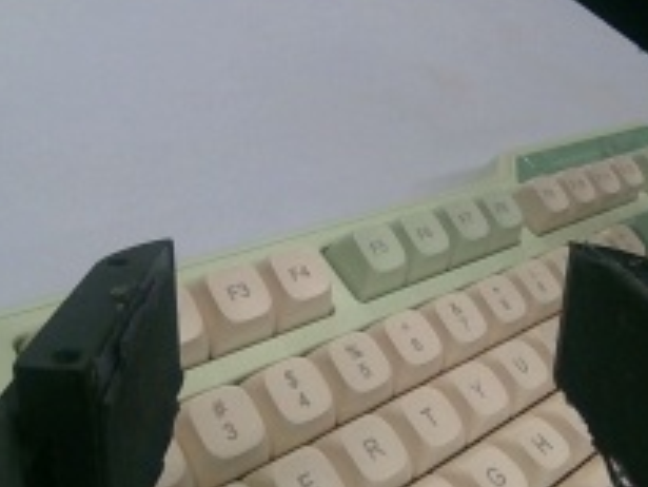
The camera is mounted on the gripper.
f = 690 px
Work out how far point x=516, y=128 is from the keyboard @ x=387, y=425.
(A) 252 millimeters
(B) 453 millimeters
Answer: (A)
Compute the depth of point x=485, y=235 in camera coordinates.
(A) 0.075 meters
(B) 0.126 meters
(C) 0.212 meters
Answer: (C)
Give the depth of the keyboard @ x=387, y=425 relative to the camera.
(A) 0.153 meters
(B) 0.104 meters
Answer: (A)
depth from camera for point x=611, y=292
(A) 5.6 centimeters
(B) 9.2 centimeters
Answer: (B)
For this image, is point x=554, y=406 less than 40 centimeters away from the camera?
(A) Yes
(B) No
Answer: (A)
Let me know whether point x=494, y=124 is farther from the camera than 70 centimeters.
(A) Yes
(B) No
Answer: (B)
